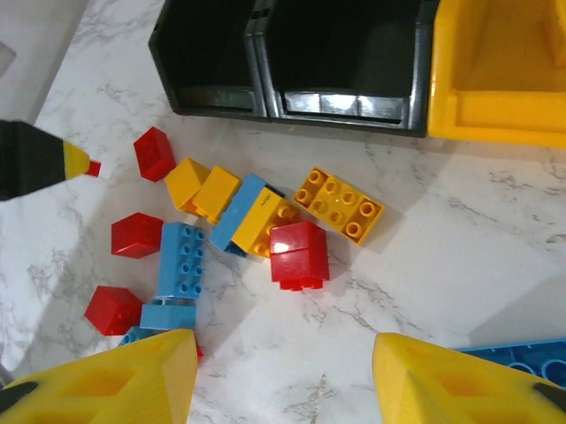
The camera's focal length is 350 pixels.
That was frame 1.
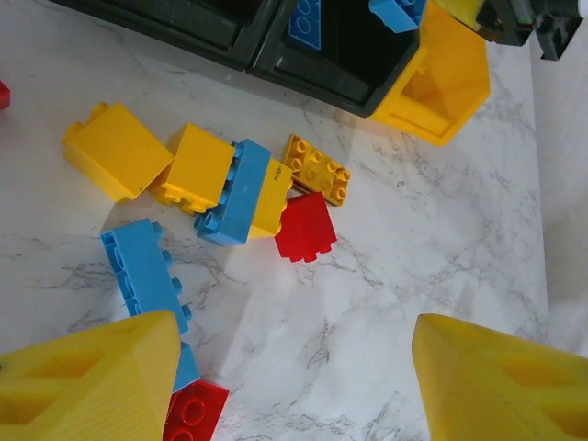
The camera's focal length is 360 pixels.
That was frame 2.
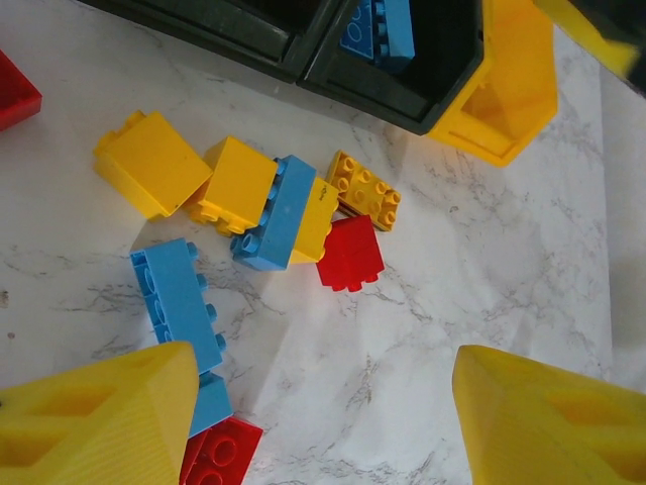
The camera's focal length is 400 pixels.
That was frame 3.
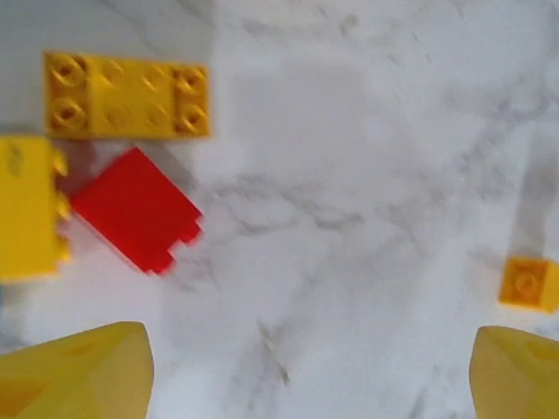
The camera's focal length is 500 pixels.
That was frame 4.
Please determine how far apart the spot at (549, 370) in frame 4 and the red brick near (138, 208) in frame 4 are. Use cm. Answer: 15.1 centimetres
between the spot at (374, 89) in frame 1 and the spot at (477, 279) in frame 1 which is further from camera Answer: the spot at (374, 89) in frame 1
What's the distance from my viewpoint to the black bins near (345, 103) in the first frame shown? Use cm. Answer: 23.8 centimetres
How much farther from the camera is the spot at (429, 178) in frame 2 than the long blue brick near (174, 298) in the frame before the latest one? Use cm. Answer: 22.9 centimetres
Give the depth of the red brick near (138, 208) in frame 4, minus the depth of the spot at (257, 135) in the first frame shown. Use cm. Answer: -13.3 centimetres
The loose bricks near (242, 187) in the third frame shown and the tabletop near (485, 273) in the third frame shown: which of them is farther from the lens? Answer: the tabletop
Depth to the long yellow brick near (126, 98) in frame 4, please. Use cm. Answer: 19.9 centimetres
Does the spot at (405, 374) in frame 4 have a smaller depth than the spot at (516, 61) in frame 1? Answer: no
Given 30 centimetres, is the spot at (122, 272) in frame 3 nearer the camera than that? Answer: yes
